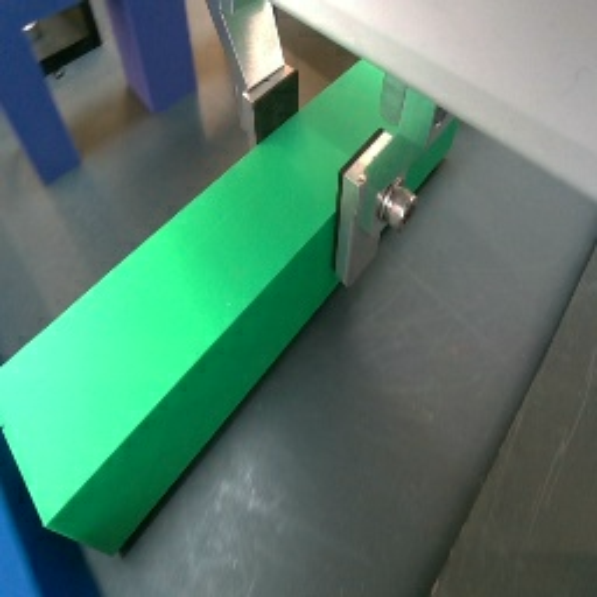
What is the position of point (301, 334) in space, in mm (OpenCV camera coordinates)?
(4, 11, 148)

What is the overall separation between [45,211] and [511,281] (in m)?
0.22

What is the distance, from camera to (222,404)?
5.14 inches

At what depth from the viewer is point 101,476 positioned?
97mm

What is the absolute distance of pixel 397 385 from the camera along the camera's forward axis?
14.0cm

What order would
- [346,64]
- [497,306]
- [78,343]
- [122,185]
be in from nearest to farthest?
[78,343], [497,306], [122,185], [346,64]

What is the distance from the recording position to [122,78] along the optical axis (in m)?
0.22

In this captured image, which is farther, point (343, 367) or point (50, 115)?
point (50, 115)

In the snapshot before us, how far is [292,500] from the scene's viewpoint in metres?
0.12

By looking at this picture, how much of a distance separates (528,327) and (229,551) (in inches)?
5.33

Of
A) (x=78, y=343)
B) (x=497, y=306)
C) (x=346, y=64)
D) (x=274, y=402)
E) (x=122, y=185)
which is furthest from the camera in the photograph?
(x=346, y=64)

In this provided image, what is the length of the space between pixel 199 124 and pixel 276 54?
6.9cm

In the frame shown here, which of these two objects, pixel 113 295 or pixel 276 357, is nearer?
pixel 113 295

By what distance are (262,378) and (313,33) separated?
0.622 feet

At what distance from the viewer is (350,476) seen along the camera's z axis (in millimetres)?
125

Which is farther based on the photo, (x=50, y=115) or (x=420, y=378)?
(x=50, y=115)

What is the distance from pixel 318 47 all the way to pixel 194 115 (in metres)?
0.09

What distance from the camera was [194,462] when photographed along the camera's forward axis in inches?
4.95

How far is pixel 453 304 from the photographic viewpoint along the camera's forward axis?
0.512ft

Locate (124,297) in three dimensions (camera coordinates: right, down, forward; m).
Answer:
(-0.054, 0.000, 0.117)

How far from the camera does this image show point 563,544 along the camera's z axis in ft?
0.31

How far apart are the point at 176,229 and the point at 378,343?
0.278 ft

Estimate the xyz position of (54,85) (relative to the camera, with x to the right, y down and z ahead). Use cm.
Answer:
(-13.9, -9.4, 21.1)
